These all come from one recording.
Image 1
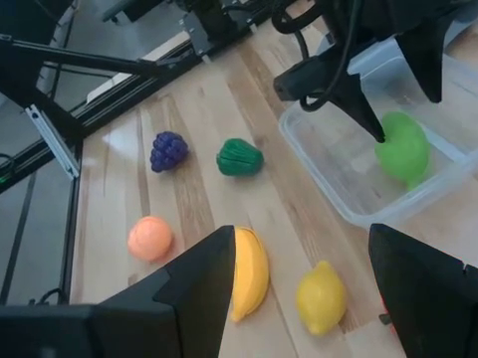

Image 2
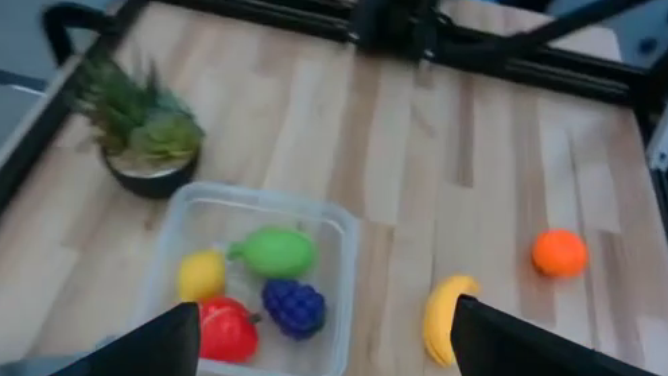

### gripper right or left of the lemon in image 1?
left

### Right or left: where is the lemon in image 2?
left

